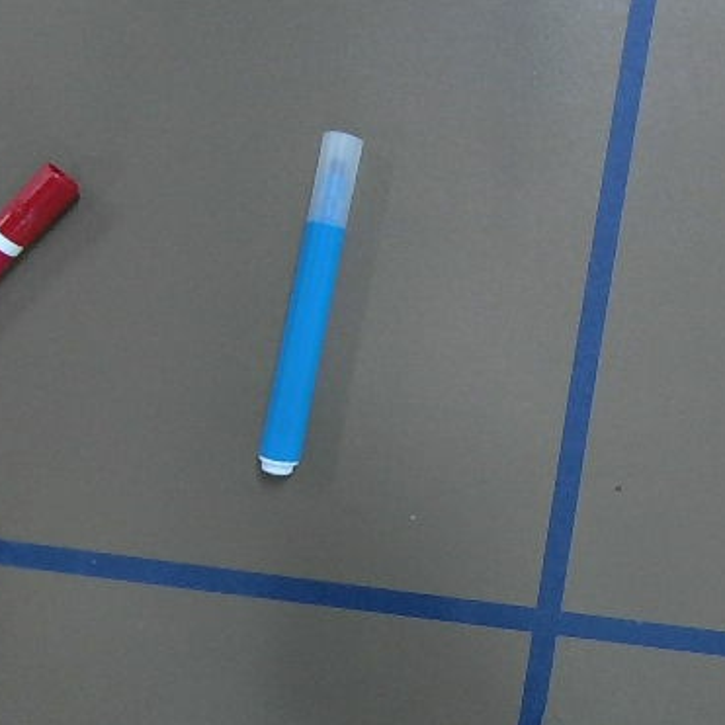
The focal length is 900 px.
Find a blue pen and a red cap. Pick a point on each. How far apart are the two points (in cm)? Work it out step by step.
Blue pen: at (296, 380), depth ≈ 34.5 cm
Red cap: at (51, 192), depth ≈ 33.9 cm
Offset in the image plane ≈ 11.5 cm
Depth offset = 34.5 − 33.9 = 0.6 cm
Straight-line distance = √(offset in the image plane² + depth offset²) = √(11.5² + 0.6²) = 11.5 cm
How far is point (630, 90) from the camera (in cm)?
36.2
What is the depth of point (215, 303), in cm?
35.4
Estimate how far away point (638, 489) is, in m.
0.364
